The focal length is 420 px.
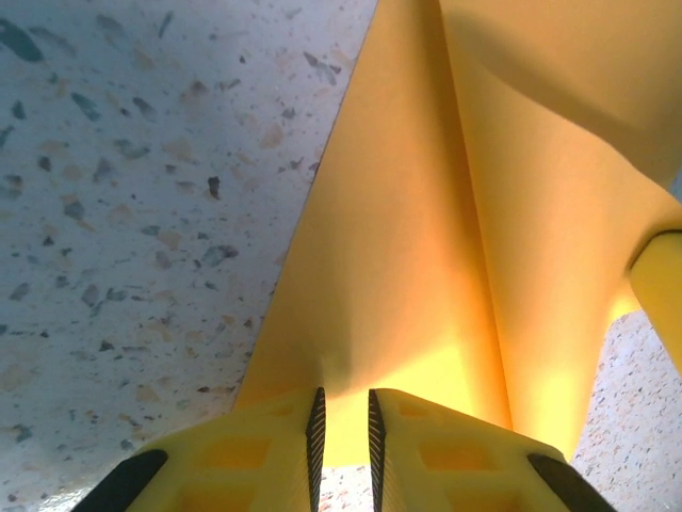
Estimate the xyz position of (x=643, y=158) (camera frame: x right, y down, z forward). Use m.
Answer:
(0.080, -0.026, 0.109)

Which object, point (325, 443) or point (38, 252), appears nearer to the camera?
point (38, 252)

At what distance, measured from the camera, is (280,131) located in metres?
0.068

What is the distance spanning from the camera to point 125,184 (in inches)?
2.43

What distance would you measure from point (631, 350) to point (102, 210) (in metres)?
0.176

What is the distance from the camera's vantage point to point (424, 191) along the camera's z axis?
84 mm

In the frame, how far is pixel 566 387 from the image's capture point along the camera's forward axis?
0.114 m

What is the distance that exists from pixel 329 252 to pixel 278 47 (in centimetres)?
3.7

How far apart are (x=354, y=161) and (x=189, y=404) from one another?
5.7 centimetres

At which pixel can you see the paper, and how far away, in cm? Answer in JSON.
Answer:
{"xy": [405, 244], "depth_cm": 8.7}

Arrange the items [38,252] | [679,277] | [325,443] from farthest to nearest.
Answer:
[325,443], [679,277], [38,252]

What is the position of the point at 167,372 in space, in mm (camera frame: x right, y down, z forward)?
(-32, 22, 77)

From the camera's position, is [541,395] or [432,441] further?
[541,395]

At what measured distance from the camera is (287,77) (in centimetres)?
6.5

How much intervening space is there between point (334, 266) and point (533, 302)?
0.048 metres

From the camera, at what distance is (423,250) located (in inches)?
3.52

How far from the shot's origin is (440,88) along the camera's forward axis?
0.076 meters

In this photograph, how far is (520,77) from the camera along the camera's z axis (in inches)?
3.14
